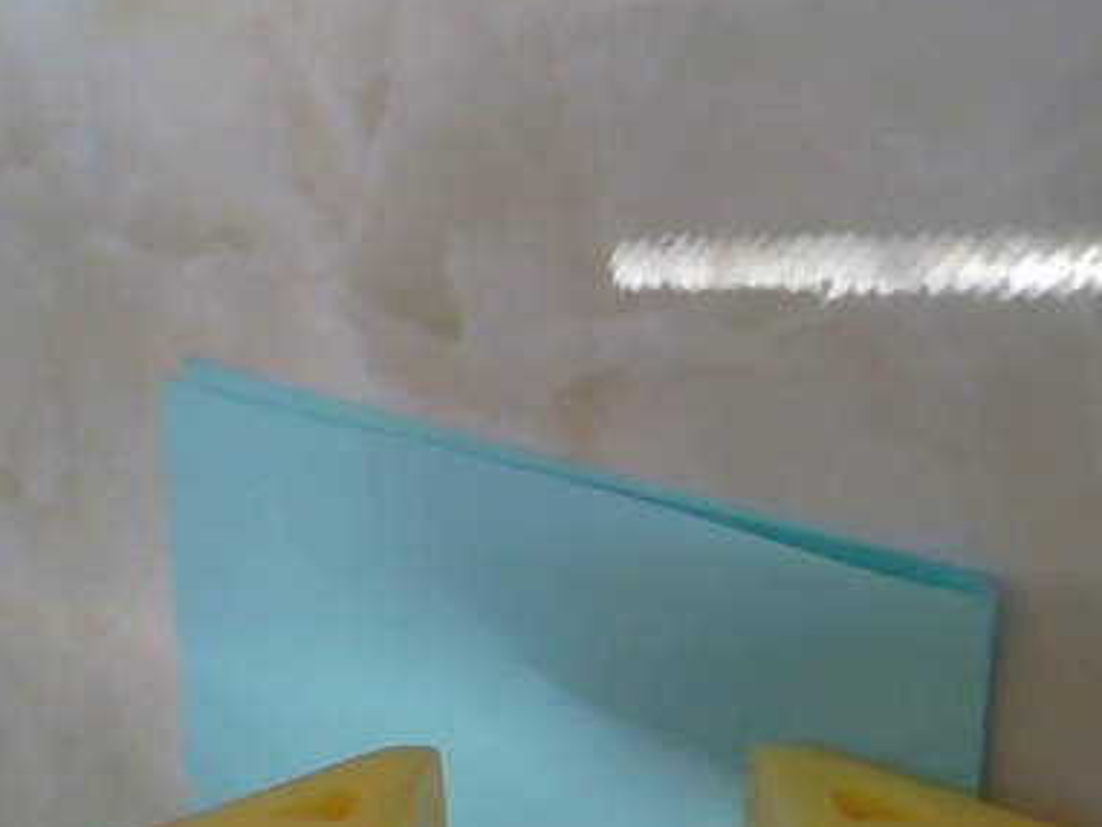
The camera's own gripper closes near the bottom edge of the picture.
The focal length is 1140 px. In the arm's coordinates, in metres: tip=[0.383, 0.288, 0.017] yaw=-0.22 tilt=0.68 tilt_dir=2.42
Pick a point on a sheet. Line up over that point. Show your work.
Sheet: pixel (565, 678)
Going straight down, the gripper lands at: (651, 763)
Error right in the image ≈ -0.009 m
Error up in the image ≈ 0.005 m
Image right, in the arm's axes = (cos(yaw), sin(yaw)) = (cos(-0.22), sin(-0.22)) = (0.976, -0.218)
Image up, in the arm's axes = (-sin(yaw), cos(yaw)) = (0.218, 0.976)
Move = error right * image right + error up * image up = -0.009 * (0.976, -0.218) + 0.005 * (0.218, 0.976) = (-0.008, 0.007) m
New position = tip + move = (0.383, 0.288) + (-0.008, 0.007) = (0.375, 0.295) m
Distance to move = sqrt((-0.008)^2 + 0.007^2) = 0.011 m
Lined up already (within 0.02 m)? 0.011 < 0.02, so yes
